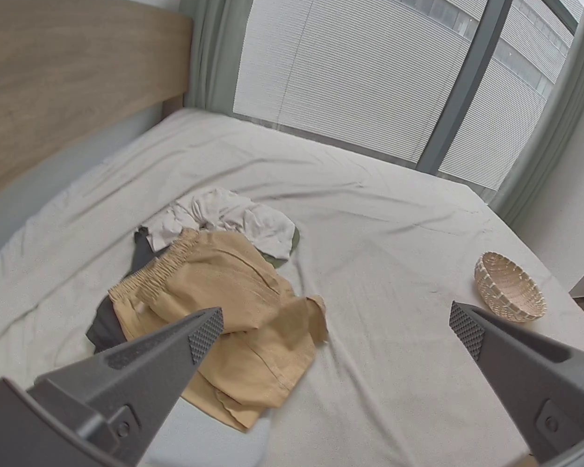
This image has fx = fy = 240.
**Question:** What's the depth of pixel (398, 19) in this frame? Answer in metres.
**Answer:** 0.927 metres

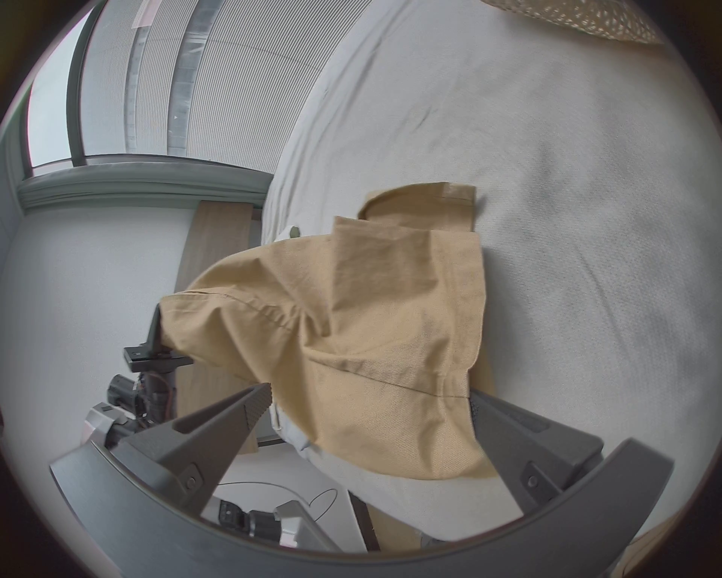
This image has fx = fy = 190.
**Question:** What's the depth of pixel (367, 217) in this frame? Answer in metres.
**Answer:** 0.165 metres

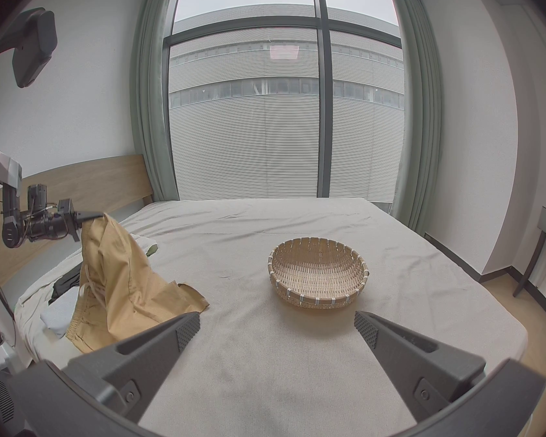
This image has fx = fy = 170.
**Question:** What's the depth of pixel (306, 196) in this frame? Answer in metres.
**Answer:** 1.531 metres

